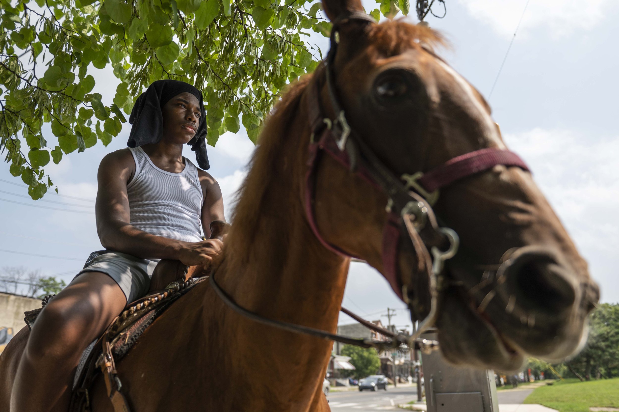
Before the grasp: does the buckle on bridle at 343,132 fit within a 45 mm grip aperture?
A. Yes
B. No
A.
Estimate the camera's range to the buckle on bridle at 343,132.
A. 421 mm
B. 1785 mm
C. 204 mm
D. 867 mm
D.
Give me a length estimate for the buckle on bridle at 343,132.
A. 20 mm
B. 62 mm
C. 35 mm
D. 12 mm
B.
